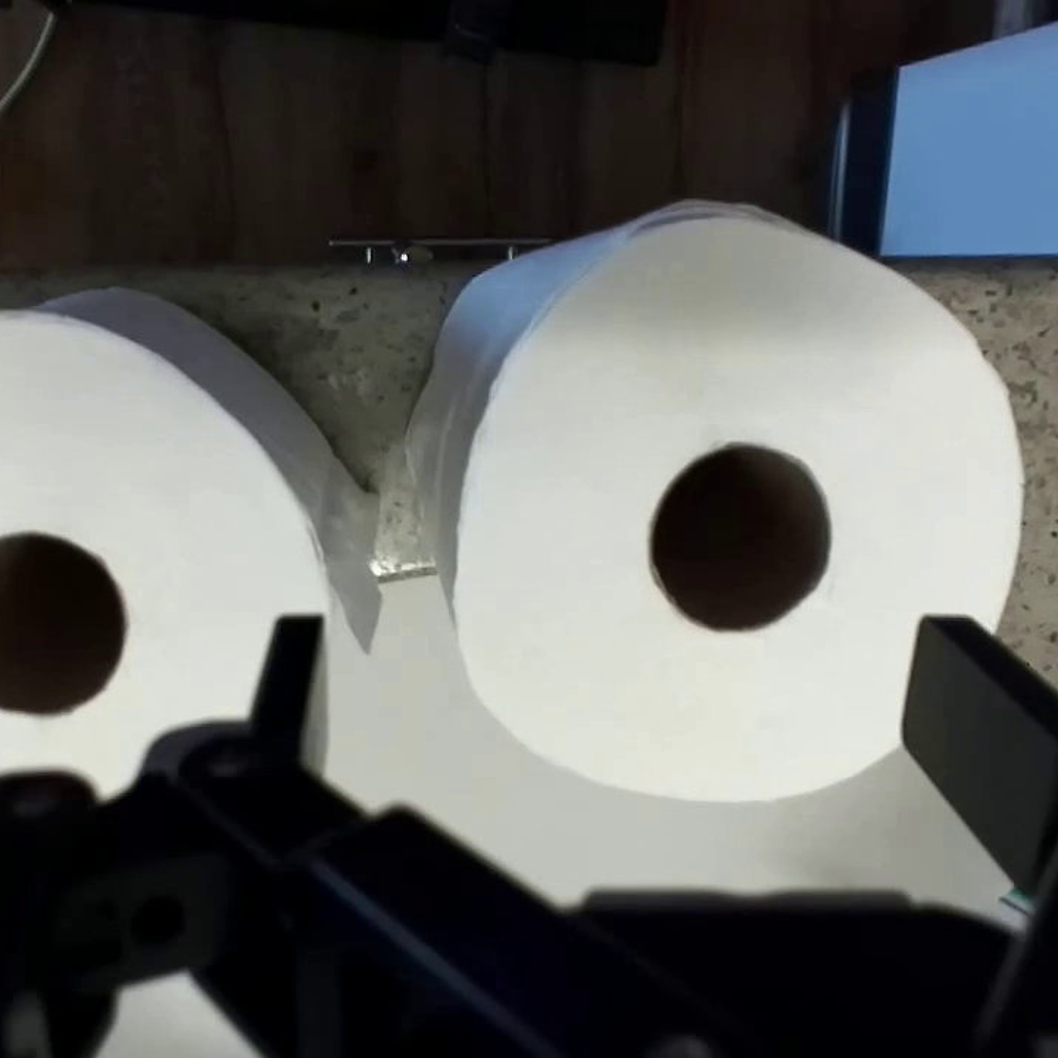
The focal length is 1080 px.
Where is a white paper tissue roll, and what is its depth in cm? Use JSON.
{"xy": [712, 431], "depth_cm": 23.3}
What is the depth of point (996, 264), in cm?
35.0
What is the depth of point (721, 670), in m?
0.250
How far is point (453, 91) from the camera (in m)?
1.138
